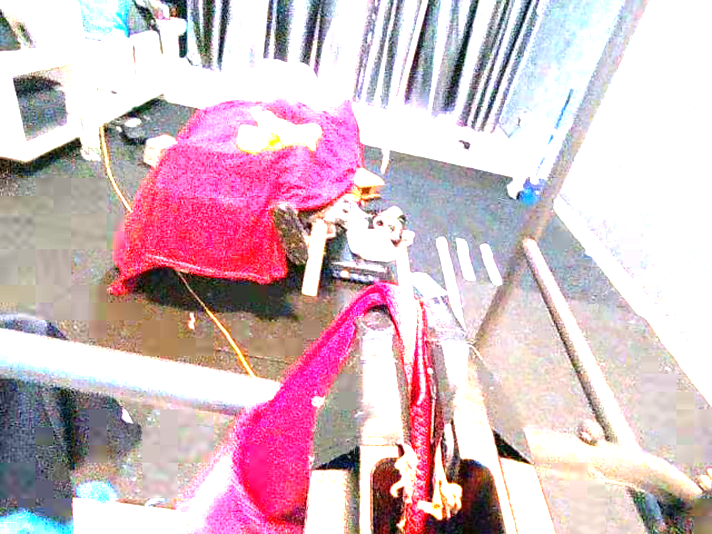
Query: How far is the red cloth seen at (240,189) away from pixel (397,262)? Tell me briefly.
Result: ~2.7 ft
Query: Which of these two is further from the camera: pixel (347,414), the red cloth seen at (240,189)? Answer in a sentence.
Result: I'd go with the red cloth seen at (240,189).
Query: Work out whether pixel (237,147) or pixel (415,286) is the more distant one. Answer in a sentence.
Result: I think pixel (415,286).
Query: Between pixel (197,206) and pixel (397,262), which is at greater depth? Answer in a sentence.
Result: That would be pixel (397,262).
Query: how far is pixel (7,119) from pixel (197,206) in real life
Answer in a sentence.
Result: My estimate is 3.2 ft.
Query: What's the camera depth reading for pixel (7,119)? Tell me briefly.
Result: Depth: 5.2 ft.
